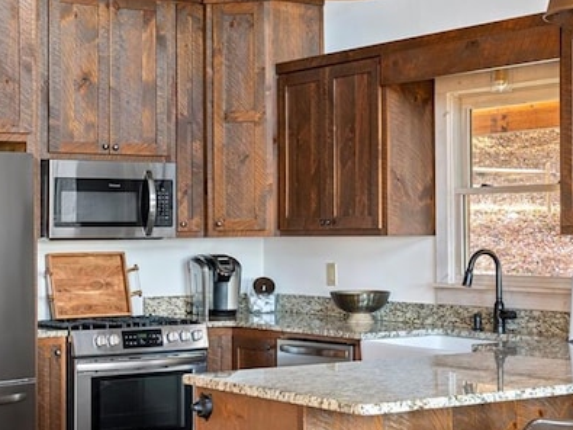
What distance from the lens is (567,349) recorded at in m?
4.62

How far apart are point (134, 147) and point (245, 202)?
2.09ft

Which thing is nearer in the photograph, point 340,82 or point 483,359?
point 483,359

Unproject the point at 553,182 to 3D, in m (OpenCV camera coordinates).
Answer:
(1.14, -0.14, 5.33)

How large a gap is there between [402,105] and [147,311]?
180 cm

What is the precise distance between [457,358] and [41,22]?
283cm

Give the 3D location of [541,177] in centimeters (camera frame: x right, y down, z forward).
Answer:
(110, -16, 540)

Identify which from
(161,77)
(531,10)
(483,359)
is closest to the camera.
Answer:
(483,359)

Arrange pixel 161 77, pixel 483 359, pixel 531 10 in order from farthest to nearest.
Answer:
pixel 161 77
pixel 531 10
pixel 483 359

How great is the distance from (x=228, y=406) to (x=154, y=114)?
2.92 m

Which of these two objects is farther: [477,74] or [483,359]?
[477,74]

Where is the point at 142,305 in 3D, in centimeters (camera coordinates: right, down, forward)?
(-75, 47, 651)

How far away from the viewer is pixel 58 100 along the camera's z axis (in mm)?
5943

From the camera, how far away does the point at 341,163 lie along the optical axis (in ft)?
19.5

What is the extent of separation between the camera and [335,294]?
594 centimetres

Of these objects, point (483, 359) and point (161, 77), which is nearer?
point (483, 359)

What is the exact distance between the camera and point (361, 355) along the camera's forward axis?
17.5 feet

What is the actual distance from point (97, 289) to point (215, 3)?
5.15 ft

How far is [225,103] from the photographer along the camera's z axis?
6.36m

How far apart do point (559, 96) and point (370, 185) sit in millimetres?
1063

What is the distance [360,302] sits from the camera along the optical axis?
588 cm

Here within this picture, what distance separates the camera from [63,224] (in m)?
5.96

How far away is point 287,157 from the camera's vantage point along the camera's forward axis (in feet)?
20.6
